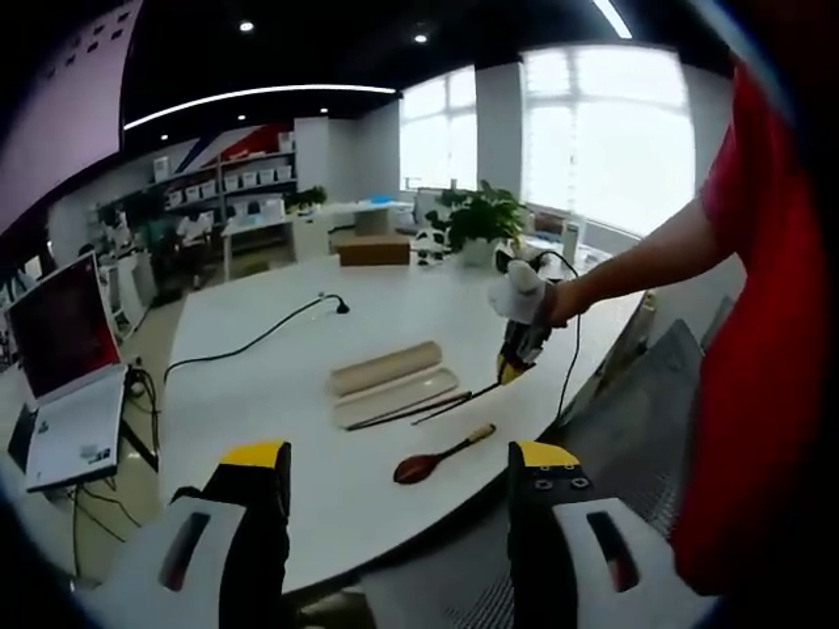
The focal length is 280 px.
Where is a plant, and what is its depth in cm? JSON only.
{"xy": [488, 212], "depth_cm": 104.2}
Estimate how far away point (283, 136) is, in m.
4.61
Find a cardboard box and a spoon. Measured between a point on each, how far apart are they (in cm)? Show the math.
Cardboard box: pixel (362, 249), depth ~ 113.3 cm
Spoon: pixel (417, 465), depth ~ 35.2 cm
Difference in the image plane ~ 53.9 cm
Depth difference = 113.3 - 35.2 = 78.1 cm
Distance = sqrt(difference in the image plane**2 + depth difference**2) = sqrt(53.9**2 + 78.1**2) = 94.9 cm
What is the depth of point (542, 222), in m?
1.78
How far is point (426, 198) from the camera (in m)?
2.60
